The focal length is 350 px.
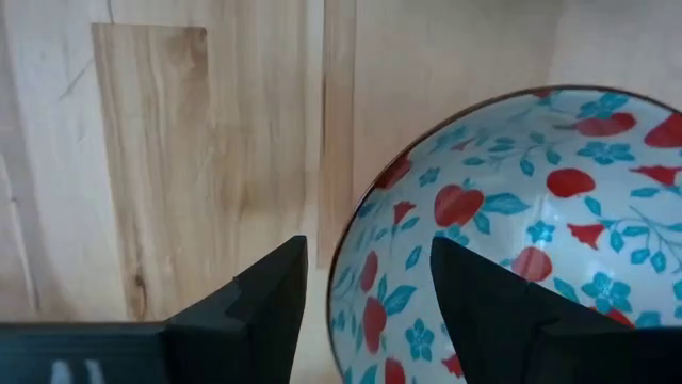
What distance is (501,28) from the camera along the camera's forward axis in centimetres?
13.5

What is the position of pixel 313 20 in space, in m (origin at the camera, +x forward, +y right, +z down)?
(0.132, -0.011, -0.067)

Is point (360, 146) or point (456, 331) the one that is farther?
point (360, 146)

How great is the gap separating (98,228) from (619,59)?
0.231m

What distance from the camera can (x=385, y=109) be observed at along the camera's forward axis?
0.141m

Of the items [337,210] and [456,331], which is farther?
[337,210]

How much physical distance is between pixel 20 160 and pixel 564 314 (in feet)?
0.635

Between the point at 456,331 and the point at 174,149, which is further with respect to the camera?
the point at 174,149

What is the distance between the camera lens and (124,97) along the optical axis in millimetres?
137

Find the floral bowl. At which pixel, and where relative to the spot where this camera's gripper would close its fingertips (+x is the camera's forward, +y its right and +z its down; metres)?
(523, 235), offset (0.041, 0.069, -0.001)

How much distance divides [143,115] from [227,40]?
4.6 centimetres

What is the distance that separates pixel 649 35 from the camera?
0.138 m

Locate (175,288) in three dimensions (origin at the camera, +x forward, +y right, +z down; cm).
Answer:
(15.6, -7.6, 4.3)

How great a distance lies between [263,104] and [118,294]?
11.0cm

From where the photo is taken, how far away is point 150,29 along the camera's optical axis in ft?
0.431

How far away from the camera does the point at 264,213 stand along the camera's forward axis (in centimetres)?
15.0

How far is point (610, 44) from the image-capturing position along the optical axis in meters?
0.138

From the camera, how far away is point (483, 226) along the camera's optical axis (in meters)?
0.148
